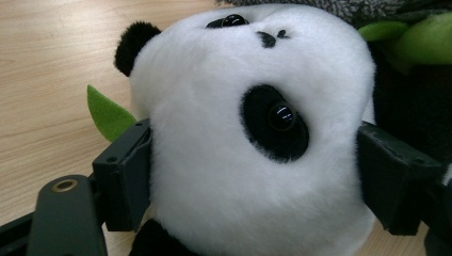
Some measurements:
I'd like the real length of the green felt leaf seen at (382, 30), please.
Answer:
Roughly 2.0 cm
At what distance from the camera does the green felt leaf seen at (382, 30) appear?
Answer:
Roughly 10.4 cm
